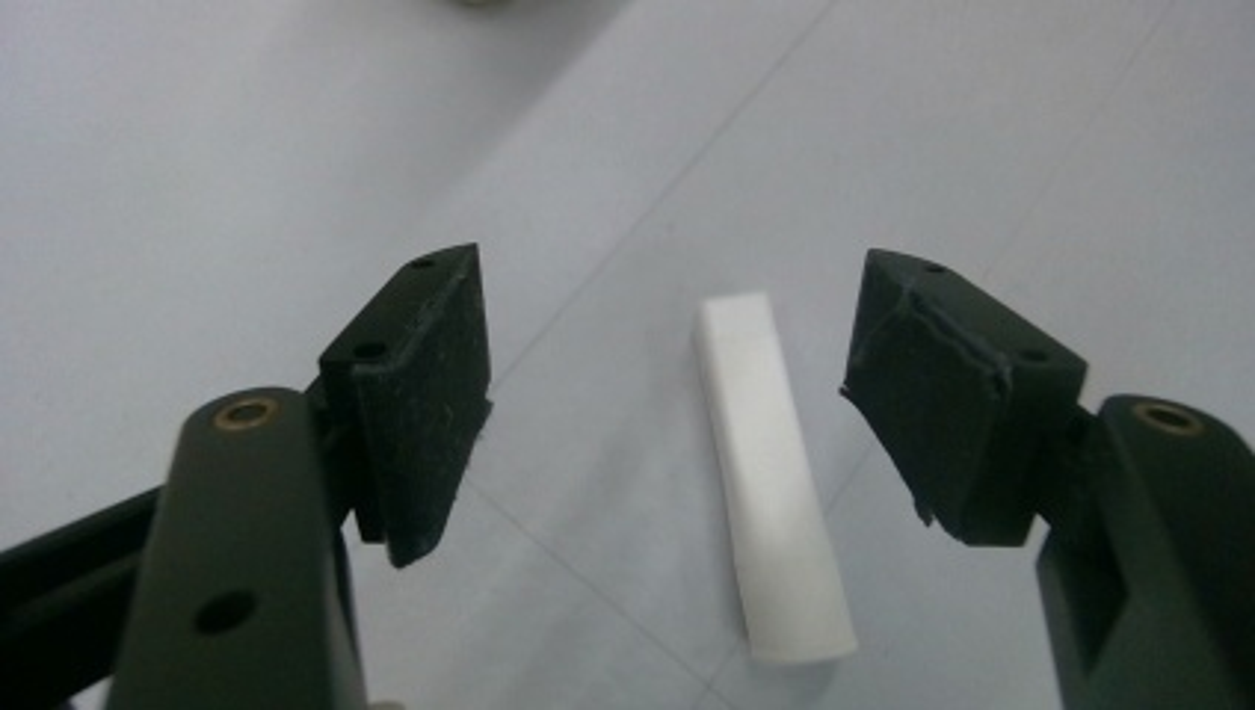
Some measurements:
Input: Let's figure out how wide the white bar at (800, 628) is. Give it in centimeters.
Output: 2.0 centimeters wide.
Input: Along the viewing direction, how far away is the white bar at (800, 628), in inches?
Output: Approximately 5.7 inches.
